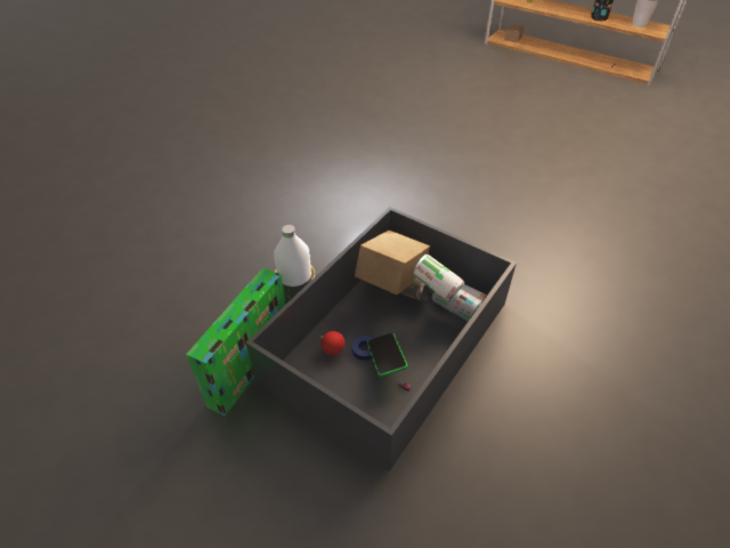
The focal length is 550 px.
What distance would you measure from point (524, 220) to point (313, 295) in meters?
0.807

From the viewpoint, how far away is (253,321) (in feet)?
4.216

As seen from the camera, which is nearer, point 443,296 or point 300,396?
point 300,396

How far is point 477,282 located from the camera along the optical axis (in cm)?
155.1

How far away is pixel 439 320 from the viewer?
4.959 feet

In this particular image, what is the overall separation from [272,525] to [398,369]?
436 millimetres

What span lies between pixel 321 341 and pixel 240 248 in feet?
1.504

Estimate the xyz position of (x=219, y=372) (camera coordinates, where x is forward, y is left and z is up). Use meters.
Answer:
(1.218, 0.324, -0.220)

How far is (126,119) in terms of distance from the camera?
7.386 ft

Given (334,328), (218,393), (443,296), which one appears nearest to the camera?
(218,393)

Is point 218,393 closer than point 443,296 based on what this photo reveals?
Yes

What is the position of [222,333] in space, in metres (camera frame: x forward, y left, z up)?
(1.206, 0.314, -0.132)

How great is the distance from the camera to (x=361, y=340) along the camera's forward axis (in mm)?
1439

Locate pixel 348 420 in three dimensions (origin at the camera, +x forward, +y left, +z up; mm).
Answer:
(1175, 36, -316)

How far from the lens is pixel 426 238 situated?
1565mm

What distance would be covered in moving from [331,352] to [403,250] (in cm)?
32.7

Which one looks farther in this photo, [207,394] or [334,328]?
[334,328]

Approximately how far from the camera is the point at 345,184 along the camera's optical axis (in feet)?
6.383

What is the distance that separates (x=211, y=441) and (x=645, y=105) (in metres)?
2.182

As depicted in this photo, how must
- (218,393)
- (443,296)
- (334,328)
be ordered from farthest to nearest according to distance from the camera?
(334,328) > (443,296) > (218,393)

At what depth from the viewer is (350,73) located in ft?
8.304

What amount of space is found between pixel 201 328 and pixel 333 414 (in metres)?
0.505

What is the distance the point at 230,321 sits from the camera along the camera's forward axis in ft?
4.037
